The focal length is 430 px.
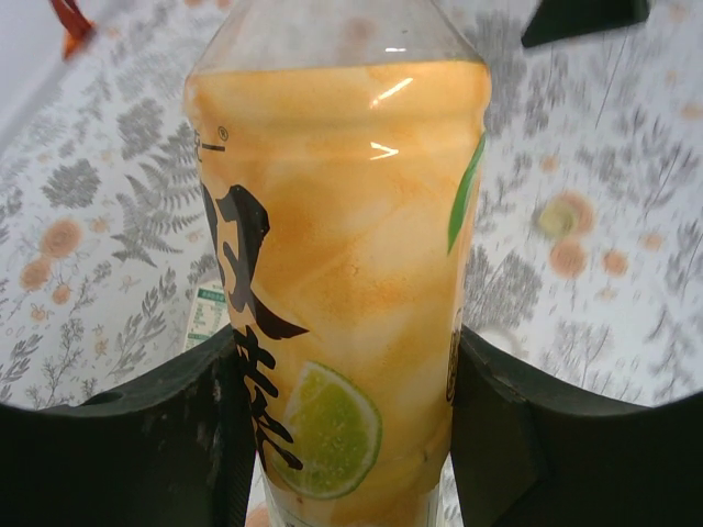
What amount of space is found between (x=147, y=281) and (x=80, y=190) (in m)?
0.13

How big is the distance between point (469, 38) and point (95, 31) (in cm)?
44.5

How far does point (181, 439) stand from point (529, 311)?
33.8cm

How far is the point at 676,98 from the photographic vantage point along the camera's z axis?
40.2 centimetres

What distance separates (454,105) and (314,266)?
34mm

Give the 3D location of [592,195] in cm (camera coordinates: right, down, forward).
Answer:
(22.0, -6.1, 38.2)

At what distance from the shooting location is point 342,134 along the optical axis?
0.211ft

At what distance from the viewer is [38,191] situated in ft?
1.46

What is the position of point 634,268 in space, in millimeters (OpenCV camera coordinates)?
(242, 3, 360)

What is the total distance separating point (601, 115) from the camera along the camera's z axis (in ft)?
1.33

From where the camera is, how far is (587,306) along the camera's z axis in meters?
0.35

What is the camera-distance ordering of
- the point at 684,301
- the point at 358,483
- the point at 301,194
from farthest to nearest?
the point at 684,301
the point at 358,483
the point at 301,194

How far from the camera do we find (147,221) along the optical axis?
0.42m

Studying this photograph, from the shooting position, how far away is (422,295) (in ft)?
0.26

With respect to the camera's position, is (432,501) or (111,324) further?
(111,324)

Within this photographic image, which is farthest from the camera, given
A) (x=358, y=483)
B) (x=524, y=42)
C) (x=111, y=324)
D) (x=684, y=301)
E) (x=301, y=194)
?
(x=111, y=324)

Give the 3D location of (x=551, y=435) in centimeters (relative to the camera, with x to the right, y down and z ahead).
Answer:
(3.0, 2.5, 6.2)

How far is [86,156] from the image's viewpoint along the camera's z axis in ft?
1.49

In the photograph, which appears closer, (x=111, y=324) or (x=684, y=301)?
(x=684, y=301)

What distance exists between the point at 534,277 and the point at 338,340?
32.9cm

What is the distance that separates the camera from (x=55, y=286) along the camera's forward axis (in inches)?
16.21

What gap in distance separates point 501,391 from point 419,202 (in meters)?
0.04
